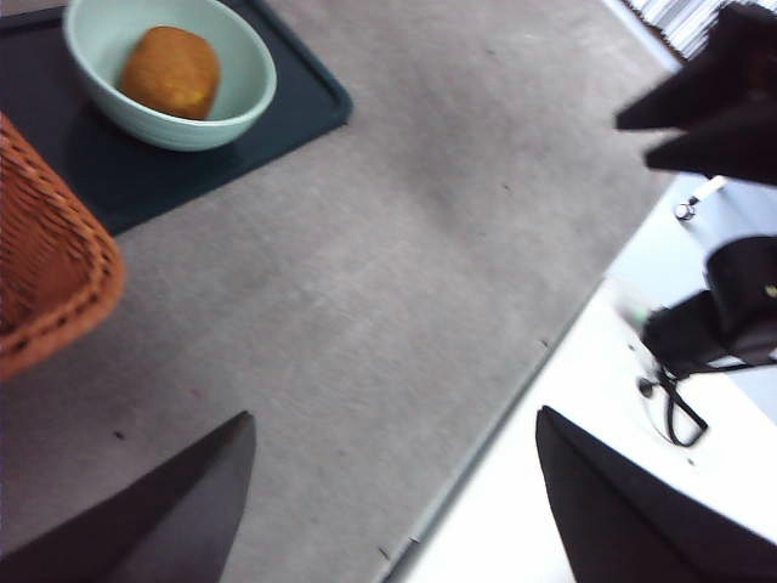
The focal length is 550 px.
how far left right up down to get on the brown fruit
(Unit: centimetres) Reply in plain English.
Roughly 14.3 centimetres left and 7.8 centimetres up.
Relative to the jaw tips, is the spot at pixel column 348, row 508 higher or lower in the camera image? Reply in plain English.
In the camera image, the spot at pixel column 348, row 508 appears lower than the jaw tips.
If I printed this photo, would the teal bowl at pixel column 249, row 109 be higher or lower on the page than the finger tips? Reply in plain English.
The teal bowl at pixel column 249, row 109 is higher in the photo.
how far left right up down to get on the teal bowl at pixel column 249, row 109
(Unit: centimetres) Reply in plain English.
Roughly 10.0 centimetres left and 5.6 centimetres up.
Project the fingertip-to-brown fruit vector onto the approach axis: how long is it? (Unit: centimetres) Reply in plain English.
Roughly 26.8 centimetres ahead of the tips.
